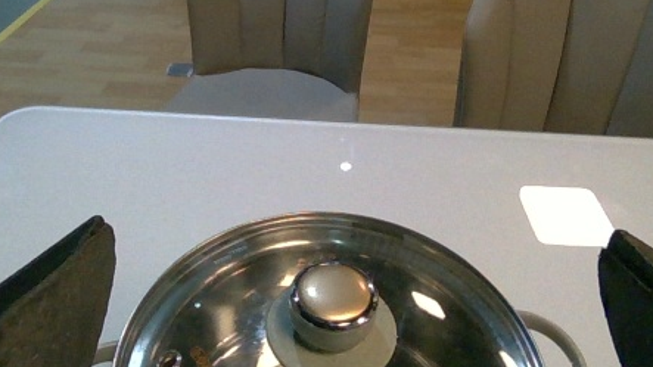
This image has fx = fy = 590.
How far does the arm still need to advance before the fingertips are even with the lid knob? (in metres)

The forward distance from the fingertips along the tool axis to the lid knob is 0.136 metres.

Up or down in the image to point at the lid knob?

Going by the hand-eye camera, the hand must shift toward the lid knob down.

